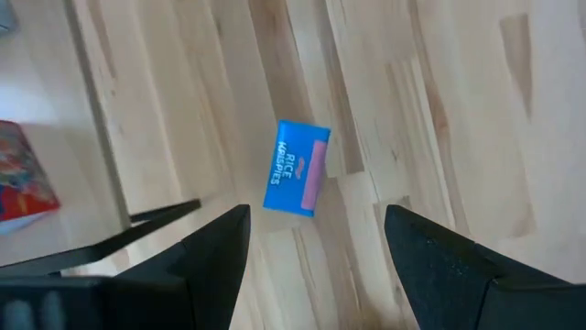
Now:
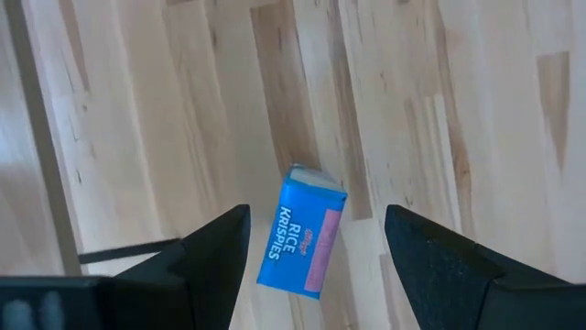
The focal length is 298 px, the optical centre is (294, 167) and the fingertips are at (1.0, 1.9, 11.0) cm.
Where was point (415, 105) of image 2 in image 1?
[393, 66]
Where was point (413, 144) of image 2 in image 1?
[395, 102]
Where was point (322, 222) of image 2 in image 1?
[312, 150]
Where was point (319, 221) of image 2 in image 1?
[309, 150]
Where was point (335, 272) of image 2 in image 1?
[333, 218]
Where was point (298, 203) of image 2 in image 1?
[292, 137]
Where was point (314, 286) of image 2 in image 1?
[309, 205]
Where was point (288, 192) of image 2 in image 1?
[284, 131]
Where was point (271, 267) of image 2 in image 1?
[273, 191]
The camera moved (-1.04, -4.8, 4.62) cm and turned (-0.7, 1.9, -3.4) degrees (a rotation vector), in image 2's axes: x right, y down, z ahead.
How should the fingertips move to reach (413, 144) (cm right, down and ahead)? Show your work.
In image 1: (395, 102)
Lens distortion: small
Without the rotation = (395, 102) rotated by (0.7, -1.9, 3.4) degrees = (388, 105)
Parallax in y = 105 - 144 = -39 px
Pixels from centre = 105 - 167 = -62 px
Depth = (focal length · move down - pixels from centre · move ahead) / parallax = (298 · (-4.8) - (-62) · 4.62) / (-39) = (-1430.4 - (-286.44)) / (-39) = -1143.96 / (-39) = 29.3 cm
Right of the camera = (x - centre x) · depth / focal length = (413 - 294) · 29.3 / 298 = 11.7 cm
Down from the camera = (y - centre y) · depth / focal length = (144 - 167) · 29.3 / 298 = -2.3 cm
Offset = (right, down, depth) - fingertips = (11.7, -2.3, 29.3) - (1.0, 1.9, 11.0) = (10.7, -4.2, 18.3) cm
Between the fingers? no
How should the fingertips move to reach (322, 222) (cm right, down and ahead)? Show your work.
In image 1: (312, 150)
Lens distortion: small
Without the rotation = (312, 150) rotated by (0.7, -1.9, 3.4) degrees = (303, 147)
Parallax in y = 147 - 222 = -75 px
Pixels from centre = 147 - 167 = -20 px
Depth = (focal length · move down - pixels from centre · move ahead) / parallax = (298 · (-4.8) - (-20) · 4.62) / (-75) = (-1430.4 - (-92.4)) / (-75) = -1338 / (-75) = 17.8 cm
Right of the camera = (x - centre x) · depth / focal length = (322 - 294) · 17.8 / 298 = 1.7 cm
Down from the camera = (y - centre y) · depth / focal length = (222 - 167) · 17.8 / 298 = 3.3 cm
Offset = (right, down, depth) - fingertips = (1.7, 3.3, 17.8) - (1.0, 1.9, 11.0) = (0.7, 1.4, 6.8) cm
Between the fingers? no
